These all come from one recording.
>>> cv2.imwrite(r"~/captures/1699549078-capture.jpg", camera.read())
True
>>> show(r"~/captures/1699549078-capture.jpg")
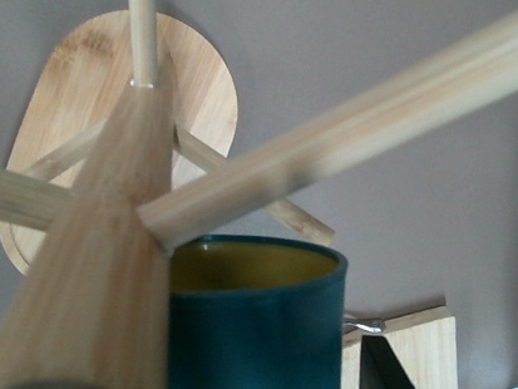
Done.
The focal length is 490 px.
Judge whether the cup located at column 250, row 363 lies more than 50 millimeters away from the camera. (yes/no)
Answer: yes
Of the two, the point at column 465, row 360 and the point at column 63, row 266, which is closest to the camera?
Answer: point at column 63, row 266
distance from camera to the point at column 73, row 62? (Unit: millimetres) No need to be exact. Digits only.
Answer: 297
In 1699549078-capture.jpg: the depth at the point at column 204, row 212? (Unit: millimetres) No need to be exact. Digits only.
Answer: 80
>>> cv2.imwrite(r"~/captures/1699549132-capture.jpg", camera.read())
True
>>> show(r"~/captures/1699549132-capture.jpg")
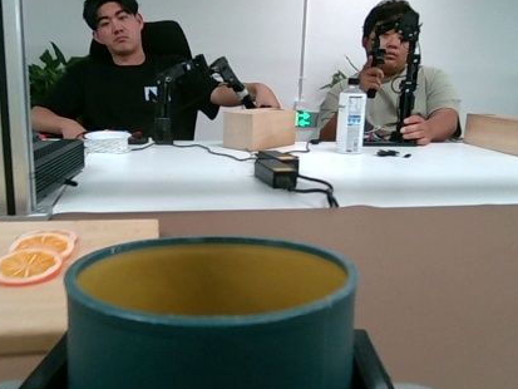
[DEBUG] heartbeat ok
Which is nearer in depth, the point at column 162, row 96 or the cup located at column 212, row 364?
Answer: cup located at column 212, row 364
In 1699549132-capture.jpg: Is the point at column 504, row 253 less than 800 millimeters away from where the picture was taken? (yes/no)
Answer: yes
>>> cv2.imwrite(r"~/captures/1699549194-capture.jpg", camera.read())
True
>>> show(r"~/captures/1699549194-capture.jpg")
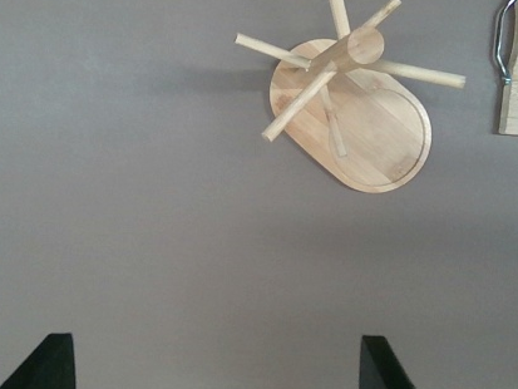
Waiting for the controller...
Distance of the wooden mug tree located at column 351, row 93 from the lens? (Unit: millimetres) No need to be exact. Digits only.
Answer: 592
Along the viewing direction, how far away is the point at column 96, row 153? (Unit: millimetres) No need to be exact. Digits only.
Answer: 596
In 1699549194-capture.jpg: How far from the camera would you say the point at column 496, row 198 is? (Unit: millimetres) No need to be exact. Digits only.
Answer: 631
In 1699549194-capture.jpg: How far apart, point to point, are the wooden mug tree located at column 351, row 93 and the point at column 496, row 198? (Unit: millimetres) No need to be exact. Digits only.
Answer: 234
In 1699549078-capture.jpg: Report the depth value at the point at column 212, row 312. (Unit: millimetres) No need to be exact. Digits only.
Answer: 107
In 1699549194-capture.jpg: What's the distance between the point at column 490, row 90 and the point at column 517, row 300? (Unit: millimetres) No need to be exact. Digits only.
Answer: 279
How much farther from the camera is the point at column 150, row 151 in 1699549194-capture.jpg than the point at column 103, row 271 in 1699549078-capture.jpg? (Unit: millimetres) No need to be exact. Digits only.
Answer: 530
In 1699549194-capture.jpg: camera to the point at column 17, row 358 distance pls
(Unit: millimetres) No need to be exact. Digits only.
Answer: 634
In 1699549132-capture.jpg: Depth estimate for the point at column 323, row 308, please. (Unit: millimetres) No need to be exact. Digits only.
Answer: 105
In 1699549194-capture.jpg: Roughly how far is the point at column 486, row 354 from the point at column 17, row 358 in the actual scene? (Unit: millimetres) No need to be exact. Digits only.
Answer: 623
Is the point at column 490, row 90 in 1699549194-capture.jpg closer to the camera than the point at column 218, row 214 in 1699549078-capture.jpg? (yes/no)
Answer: no
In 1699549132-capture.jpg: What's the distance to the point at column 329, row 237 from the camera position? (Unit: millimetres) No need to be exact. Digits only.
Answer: 572
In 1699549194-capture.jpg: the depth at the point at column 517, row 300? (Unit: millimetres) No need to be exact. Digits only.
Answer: 654
